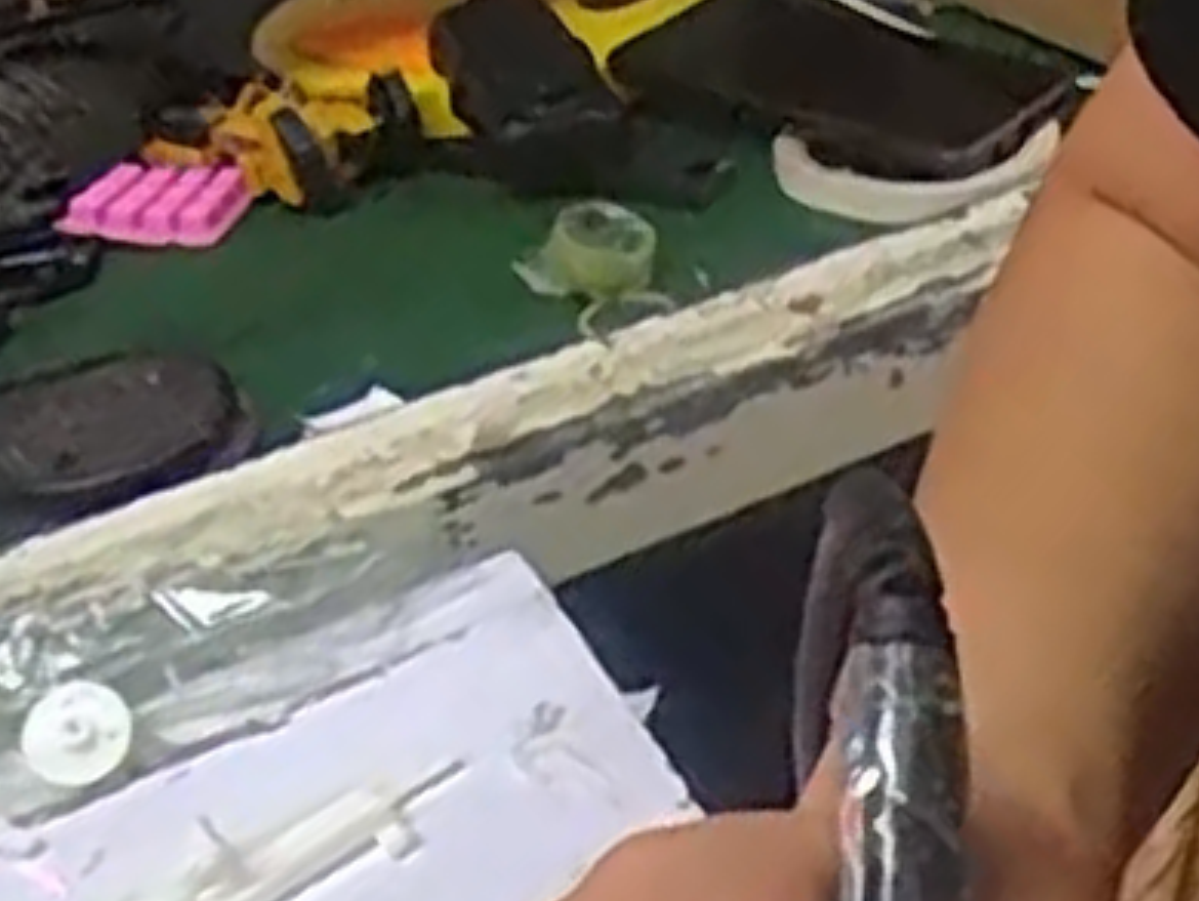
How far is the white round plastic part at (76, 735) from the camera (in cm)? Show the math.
Edges: (19, 735), (134, 735)
Actual size ≈ 2.6 cm
Apparent size = 134 − 19 = 115 px
Focal length ≈ 1930 px
Distance = focal length × actual size ÷ apparent size = 1930 × 2.6 ÷ 115 = 43.6 cm
